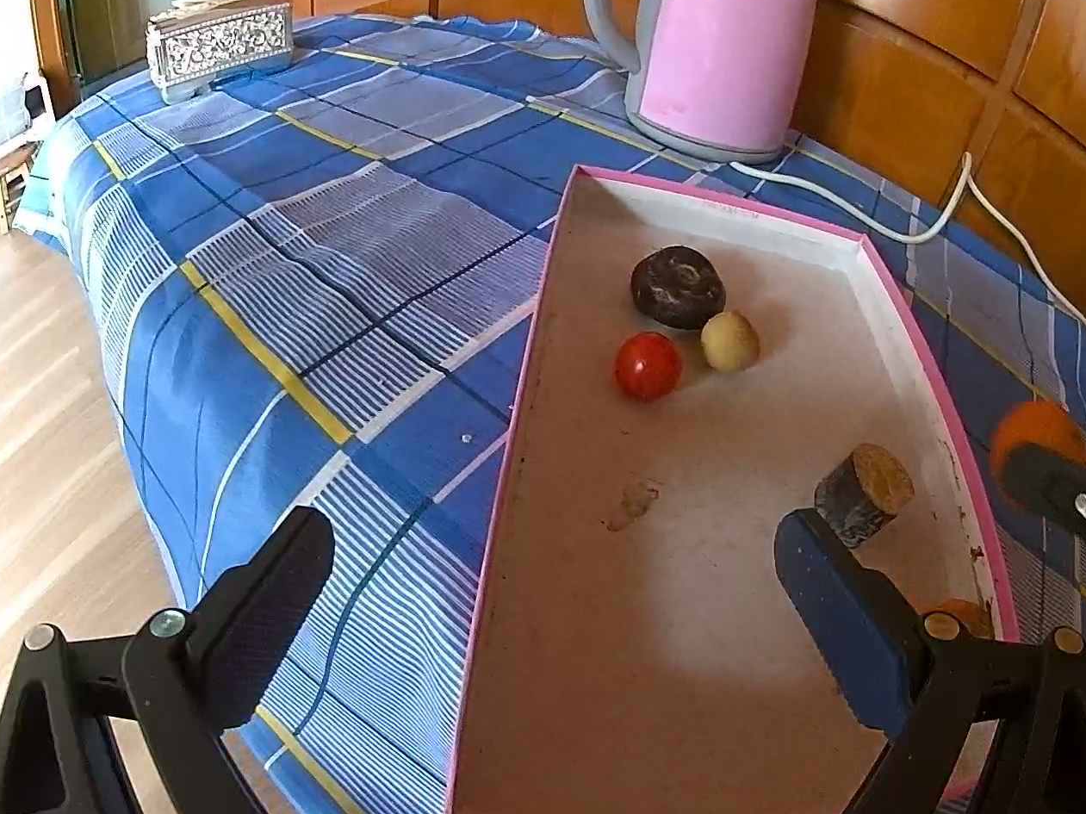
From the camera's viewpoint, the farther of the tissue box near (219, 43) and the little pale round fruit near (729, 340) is the tissue box.
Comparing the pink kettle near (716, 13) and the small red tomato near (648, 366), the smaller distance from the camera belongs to the small red tomato.
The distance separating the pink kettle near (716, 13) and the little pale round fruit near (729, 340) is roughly twenty-seven centimetres.
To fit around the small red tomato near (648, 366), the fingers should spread three centimetres.
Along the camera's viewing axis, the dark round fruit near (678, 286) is twenty-three centimetres out.
